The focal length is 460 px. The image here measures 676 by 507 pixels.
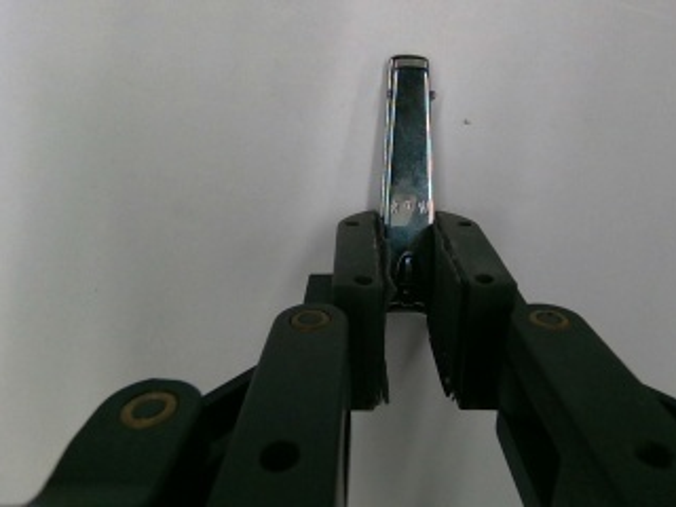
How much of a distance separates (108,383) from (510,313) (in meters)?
0.096

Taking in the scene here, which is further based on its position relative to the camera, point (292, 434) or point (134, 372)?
point (134, 372)

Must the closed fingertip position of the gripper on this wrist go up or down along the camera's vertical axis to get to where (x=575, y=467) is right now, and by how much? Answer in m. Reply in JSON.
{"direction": "down", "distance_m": 0.018}

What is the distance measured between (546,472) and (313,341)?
3.8 cm

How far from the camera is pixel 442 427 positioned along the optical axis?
11.7cm

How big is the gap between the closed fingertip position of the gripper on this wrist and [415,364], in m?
0.020

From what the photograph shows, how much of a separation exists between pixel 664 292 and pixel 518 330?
7.0 centimetres

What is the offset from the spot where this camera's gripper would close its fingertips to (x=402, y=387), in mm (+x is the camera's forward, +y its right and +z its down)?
(3, -3, 27)

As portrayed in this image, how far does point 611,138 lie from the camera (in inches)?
4.09

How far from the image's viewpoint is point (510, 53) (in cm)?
10.1

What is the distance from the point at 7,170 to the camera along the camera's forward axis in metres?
0.106

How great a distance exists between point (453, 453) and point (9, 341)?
0.112 meters

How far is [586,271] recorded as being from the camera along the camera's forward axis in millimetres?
110

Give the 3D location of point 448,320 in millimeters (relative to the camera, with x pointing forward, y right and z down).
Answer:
(81, 20, 12)

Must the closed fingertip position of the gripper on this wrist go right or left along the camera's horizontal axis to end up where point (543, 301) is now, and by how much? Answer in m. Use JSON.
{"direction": "right", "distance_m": 0.033}

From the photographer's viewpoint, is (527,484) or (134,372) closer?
(527,484)

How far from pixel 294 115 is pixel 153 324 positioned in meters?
0.059

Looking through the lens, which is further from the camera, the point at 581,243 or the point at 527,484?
the point at 581,243

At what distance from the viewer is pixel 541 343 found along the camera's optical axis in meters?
0.065

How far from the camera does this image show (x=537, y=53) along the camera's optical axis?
0.101 meters

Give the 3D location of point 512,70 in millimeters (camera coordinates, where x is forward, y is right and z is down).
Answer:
(101, 40, -42)

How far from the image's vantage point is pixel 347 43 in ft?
0.331

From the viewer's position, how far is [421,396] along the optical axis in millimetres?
116

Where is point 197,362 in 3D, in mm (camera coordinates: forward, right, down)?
(114, -34, 26)

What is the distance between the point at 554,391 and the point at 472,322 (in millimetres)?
20
